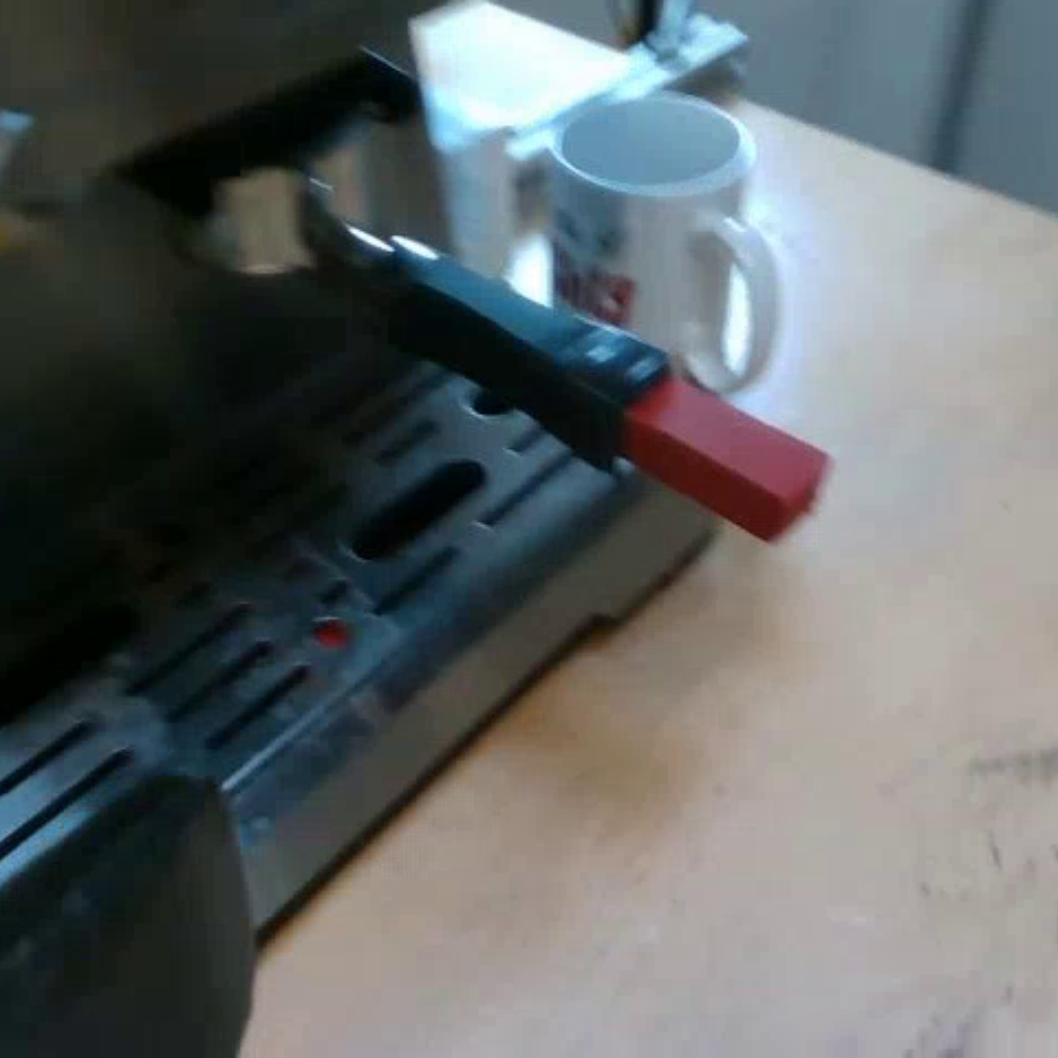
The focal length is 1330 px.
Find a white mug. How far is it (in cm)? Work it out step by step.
Position in the image: (651, 170)
Endpoints: (555, 247), (764, 240)
Size in the image = sqrt((764 - 555)^2 + (247 - 240)^2) = 209 px
True size ≈ 8.6 cm
Depth = focal length * true size / size in the image = 1330 * 8.6 / 209 = 54.7 cm
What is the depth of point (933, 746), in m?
0.44
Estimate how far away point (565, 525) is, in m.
0.43
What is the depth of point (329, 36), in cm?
31.2
